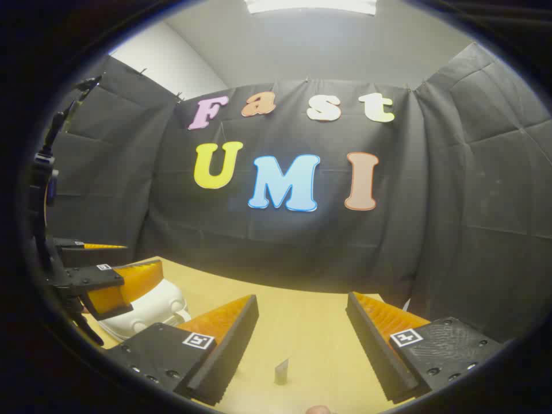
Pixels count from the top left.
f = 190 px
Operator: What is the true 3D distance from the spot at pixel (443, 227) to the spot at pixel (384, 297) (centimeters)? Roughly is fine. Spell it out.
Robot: forty-nine centimetres
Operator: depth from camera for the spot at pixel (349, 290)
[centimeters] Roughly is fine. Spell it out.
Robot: seventy-five centimetres
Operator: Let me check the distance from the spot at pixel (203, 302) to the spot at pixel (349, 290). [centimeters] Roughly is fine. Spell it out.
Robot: sixty-seven centimetres
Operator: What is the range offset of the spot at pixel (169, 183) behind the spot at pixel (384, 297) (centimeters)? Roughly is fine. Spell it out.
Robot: forty-two centimetres
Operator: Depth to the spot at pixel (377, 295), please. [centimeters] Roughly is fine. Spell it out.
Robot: sixty-three centimetres
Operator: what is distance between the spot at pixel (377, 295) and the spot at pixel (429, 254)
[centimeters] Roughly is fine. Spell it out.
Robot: thirty-two centimetres
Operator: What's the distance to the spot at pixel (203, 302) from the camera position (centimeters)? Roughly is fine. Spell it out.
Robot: fifty-three centimetres
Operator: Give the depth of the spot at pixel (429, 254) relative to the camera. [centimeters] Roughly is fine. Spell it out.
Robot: fifty-five centimetres
